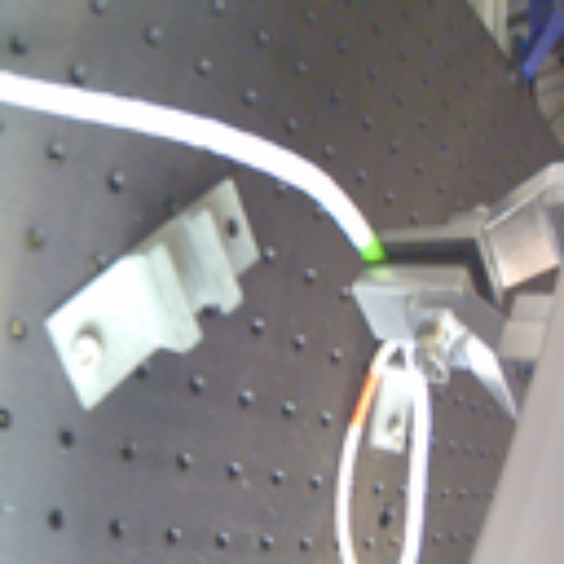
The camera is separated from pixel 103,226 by 169 millimeters.
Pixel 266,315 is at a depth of 215 millimeters.
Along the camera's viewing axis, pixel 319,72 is 237 millimeters out.
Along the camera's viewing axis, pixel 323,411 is 235 millimeters out.
